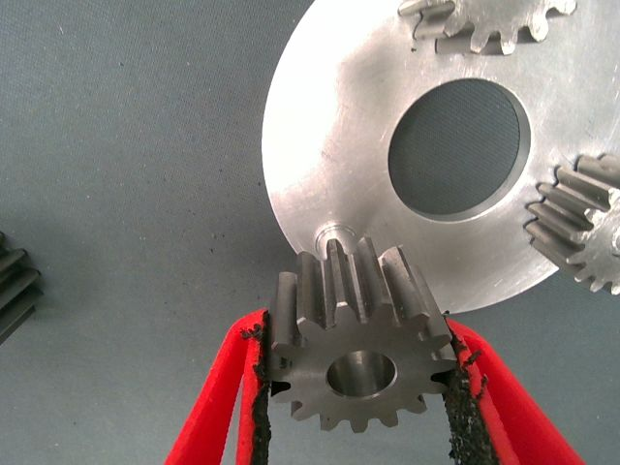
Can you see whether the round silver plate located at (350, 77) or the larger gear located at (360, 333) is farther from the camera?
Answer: the round silver plate
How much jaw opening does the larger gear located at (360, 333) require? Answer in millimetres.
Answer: 37 millimetres
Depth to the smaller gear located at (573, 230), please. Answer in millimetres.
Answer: 125 millimetres
